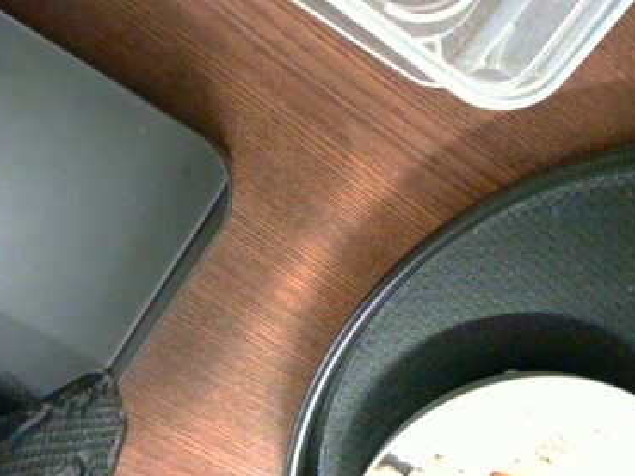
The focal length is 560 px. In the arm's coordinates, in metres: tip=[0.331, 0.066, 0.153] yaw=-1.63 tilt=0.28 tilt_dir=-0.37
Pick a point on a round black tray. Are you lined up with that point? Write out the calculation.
Round black tray: at (610, 275)
Going straight down, the gripper lands at: (365, 204)
Offset right in the image ≈ 0.119 m
Offset up in the image ≈ -0.035 m
Image right, in the arm's axes = (cos(yaw), sin(yaw)) = (cos(-1.63), sin(-1.63)) = (-0.059, -0.998)
Image up, in the arm's axes = (-sin(yaw), cos(yaw)) = (0.998, -0.059)
Move = offset right · image right + offset up · image up = 0.119 · (-0.059, -0.998) + (-0.035) · (0.998, -0.059) = (-0.042, -0.117) m
New position = tip + move = (0.331, 0.066) + (-0.042, -0.117) = (0.289, -0.051) m
Distance to move = √((-0.042)² + (-0.117)²) = 0.124 m
Lined up (within 0.02 m)? 0.124 ≥ 0.02, so no
